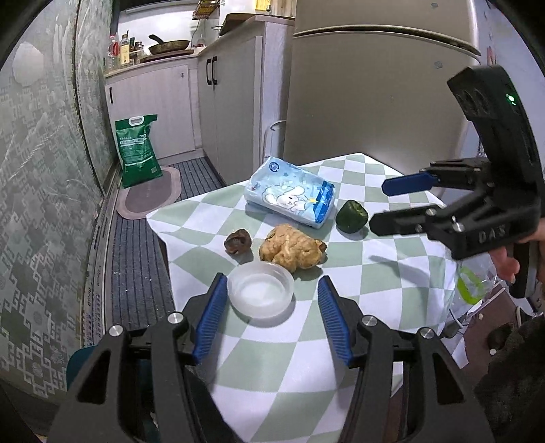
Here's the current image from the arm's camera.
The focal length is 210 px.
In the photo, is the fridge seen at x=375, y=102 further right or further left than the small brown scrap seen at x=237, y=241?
Right.
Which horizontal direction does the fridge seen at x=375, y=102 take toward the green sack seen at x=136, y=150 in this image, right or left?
Left.
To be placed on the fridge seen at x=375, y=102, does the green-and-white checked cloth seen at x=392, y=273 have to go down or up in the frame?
Up.
